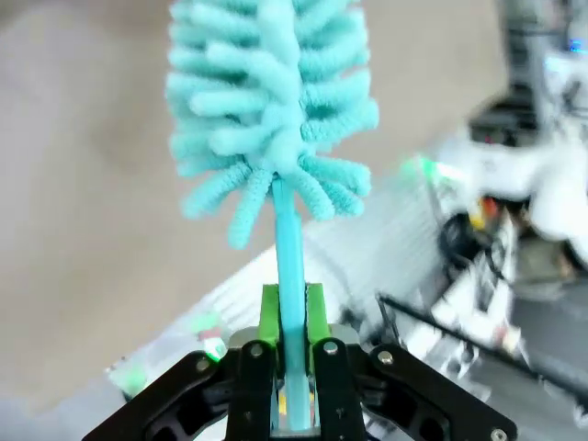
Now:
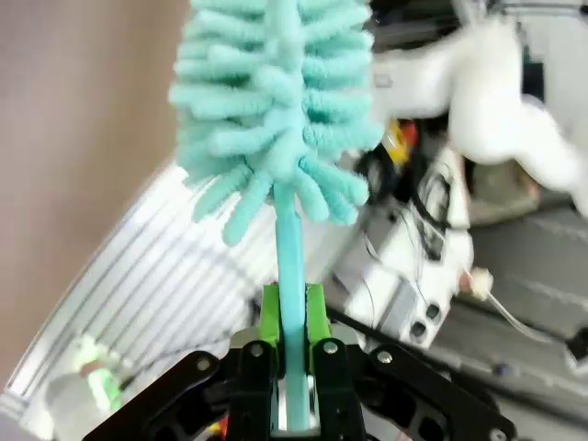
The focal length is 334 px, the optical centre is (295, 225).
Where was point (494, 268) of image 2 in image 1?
hidden
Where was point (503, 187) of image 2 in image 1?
[540, 268]
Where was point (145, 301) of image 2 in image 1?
hidden
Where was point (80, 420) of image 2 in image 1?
hidden
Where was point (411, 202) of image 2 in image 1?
[477, 260]
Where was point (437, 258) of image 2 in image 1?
[485, 313]
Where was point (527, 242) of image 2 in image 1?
[549, 324]
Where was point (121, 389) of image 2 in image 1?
hidden
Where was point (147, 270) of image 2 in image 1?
hidden
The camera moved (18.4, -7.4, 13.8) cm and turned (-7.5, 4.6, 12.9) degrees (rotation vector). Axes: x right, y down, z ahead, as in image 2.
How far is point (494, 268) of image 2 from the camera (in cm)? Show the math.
Same point in image 1: hidden, so can't triangulate
Depth ~ 236.7 cm
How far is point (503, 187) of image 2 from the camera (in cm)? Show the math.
Same point in image 1: (540, 268)
Lens distortion: too large to triangulate
Depth ~ 155.8 cm
